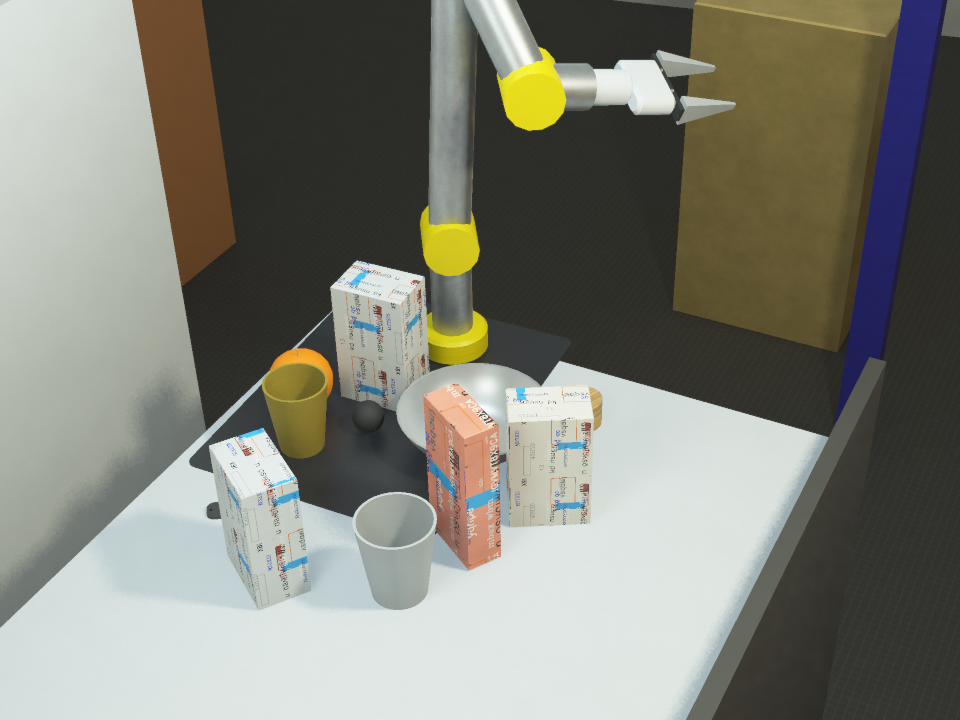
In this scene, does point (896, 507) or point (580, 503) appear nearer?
point (580, 503)

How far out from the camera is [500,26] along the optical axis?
5.192 feet

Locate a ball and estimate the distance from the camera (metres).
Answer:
[368,416], 1.746 metres

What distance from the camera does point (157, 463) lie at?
2.242 meters

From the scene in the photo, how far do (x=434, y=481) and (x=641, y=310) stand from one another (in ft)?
5.978

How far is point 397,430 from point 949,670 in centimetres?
120.4

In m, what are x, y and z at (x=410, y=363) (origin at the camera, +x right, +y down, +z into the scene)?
(-0.085, 0.004, 1.770)

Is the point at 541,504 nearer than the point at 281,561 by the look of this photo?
No

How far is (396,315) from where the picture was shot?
171.2 cm

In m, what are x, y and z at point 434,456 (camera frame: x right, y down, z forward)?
(-0.049, 0.104, 1.554)

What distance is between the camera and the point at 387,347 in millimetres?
1748

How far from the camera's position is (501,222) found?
366.5cm

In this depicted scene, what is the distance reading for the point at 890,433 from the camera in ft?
9.701

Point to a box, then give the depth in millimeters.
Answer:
[549, 455], 1570 millimeters

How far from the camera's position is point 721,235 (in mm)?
3155

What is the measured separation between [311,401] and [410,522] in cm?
22.0

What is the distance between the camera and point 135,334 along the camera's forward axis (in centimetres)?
210.6

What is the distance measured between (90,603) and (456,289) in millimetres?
593
